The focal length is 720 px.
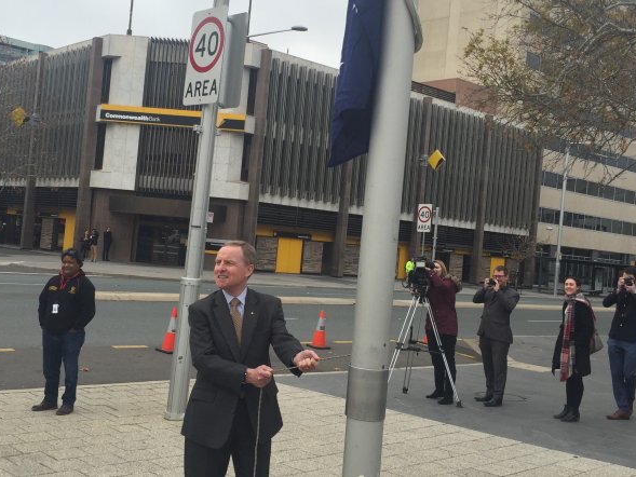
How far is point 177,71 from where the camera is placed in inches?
1553

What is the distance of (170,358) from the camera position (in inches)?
442

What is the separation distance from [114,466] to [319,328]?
26.6 ft

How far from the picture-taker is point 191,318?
3806 millimetres

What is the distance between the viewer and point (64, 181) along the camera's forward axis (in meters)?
42.0

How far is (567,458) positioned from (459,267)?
150 ft

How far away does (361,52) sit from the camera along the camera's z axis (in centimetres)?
343

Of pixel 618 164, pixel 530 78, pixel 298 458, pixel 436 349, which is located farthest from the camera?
pixel 618 164

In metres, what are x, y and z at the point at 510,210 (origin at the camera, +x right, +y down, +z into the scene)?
(14.48, -2.07, 53.94)

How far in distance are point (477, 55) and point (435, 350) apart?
8.59m

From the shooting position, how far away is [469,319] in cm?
2263

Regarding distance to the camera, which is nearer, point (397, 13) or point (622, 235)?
point (397, 13)

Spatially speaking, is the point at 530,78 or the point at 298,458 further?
the point at 530,78

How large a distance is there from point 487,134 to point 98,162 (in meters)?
26.9

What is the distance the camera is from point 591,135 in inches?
590

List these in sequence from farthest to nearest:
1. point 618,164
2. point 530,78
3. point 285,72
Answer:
point 618,164, point 285,72, point 530,78

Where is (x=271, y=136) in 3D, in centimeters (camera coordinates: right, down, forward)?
(-257, -564, 3952)

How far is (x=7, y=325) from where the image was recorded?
12.8 m

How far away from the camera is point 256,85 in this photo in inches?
1536

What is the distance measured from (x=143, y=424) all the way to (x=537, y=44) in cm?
1214

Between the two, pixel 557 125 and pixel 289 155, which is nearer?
pixel 557 125

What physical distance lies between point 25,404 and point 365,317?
529 centimetres

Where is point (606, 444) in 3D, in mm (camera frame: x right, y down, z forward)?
(3038, 2167, 7549)
